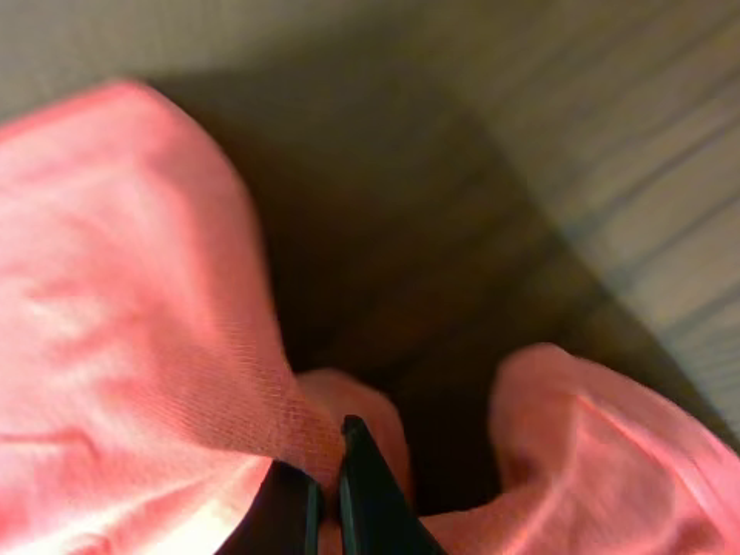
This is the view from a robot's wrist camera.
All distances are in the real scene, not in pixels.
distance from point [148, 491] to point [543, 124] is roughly 19.2 centimeters
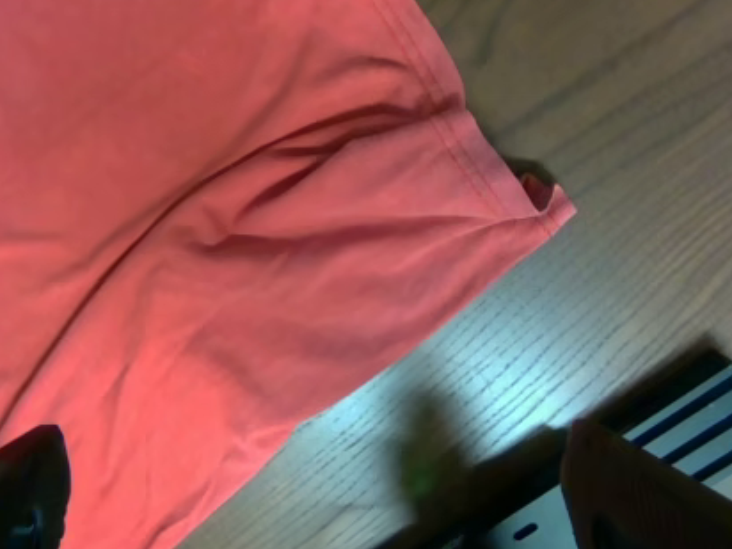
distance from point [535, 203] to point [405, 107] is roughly 8.7 centimeters
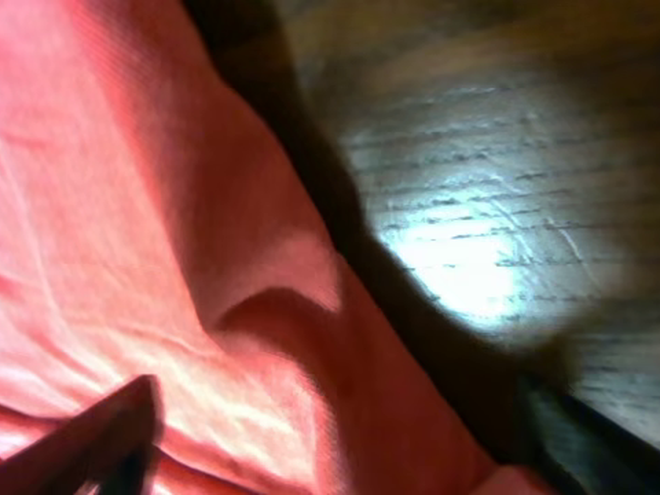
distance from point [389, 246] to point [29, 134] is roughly 9.8 centimeters
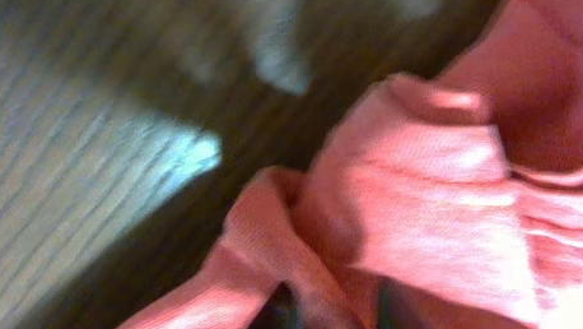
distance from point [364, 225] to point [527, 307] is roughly 4.7 centimeters
